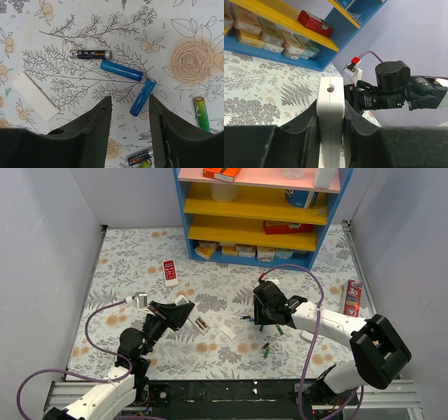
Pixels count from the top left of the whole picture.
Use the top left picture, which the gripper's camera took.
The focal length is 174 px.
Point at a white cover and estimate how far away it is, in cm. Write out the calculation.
Position in the image: (34, 96)
Edge pixels: (17, 77), (53, 116)
Size in pixels = √((53 − 17)² + (116 − 77)²) = 53 px
Physical size ≈ 6.1 cm
Depth = focal length × physical size / size in pixels = 174 × 6.1 / 53 = 20.0 cm
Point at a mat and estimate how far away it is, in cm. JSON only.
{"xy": [219, 14], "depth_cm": 15.2}
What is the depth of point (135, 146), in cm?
20.5
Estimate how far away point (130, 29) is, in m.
0.167
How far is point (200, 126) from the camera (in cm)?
17.8
